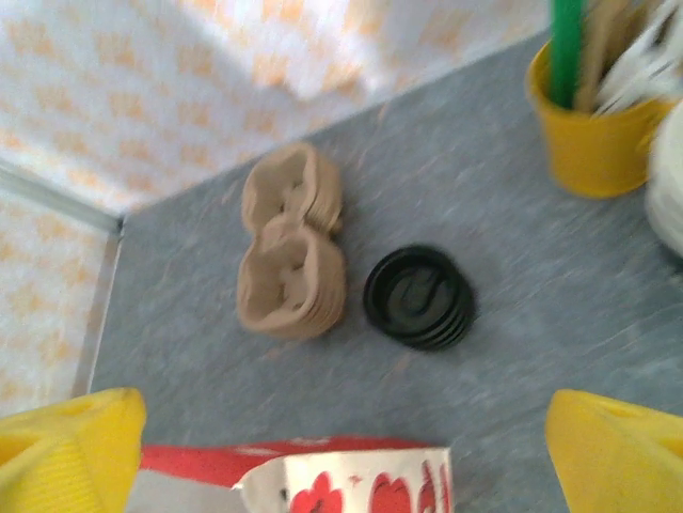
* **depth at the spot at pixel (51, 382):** 696 mm
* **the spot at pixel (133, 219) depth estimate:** 788 mm
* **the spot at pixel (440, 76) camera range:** 522 mm
